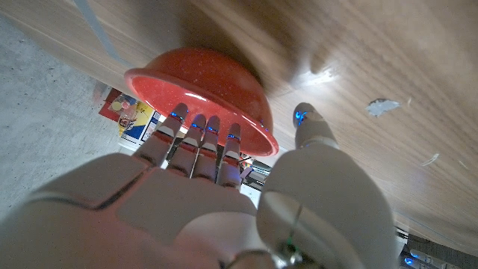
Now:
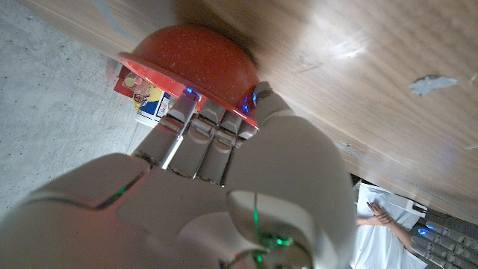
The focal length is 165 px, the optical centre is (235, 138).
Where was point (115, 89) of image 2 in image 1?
[100, 112]
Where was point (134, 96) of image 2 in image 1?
[119, 120]
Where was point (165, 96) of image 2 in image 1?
[152, 121]
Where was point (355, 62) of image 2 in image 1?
[321, 87]
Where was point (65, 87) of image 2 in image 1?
[46, 107]
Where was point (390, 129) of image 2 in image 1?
[359, 149]
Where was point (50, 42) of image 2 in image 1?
[39, 64]
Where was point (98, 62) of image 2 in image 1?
[86, 85]
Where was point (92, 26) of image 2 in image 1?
[87, 51]
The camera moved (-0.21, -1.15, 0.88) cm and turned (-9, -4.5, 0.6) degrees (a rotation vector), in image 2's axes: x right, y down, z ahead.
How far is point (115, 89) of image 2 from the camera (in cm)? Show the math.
In image 1: (100, 112)
Lens distortion: small
With the camera's turn undone = (100, 112) rotated by (9, 4.5, -0.6) degrees = (116, 88)
Parallax in x = 116 − 115 = 1 px, too small to triangulate
Depth ≈ 72.3 cm
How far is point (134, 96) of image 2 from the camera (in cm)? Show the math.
In image 1: (119, 120)
Lens distortion: small
With the camera's turn undone = (119, 120) rotated by (9, 4.5, -0.6) degrees = (134, 96)
Parallax in x = 134 − 134 = 0 px, too small to triangulate
Depth ≈ 75.6 cm
